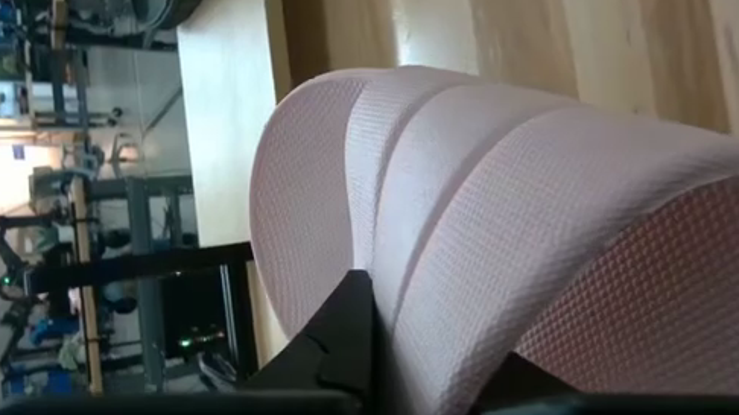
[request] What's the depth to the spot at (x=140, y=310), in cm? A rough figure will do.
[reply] around 280 centimeters
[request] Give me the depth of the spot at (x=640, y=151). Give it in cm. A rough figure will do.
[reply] around 7 centimeters
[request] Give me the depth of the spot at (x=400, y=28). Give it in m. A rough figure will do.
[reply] around 0.27 meters
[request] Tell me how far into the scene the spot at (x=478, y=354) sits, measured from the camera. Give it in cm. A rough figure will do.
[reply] around 7 centimeters
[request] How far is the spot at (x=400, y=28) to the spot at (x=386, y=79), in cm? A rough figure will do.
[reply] around 16 centimeters
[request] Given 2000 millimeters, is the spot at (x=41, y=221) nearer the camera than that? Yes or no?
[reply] no
